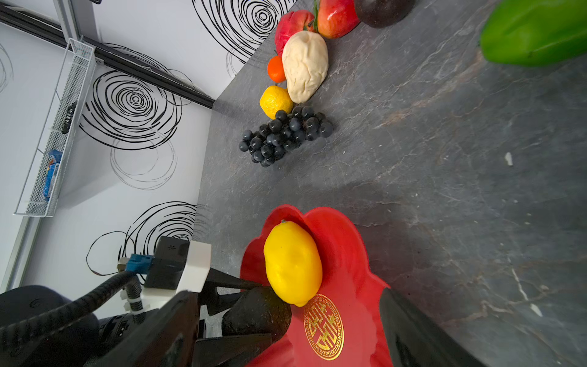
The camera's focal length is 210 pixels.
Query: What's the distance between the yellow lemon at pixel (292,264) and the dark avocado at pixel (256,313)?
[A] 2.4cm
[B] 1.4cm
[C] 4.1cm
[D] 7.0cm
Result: D
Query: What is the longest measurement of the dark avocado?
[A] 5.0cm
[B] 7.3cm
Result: B
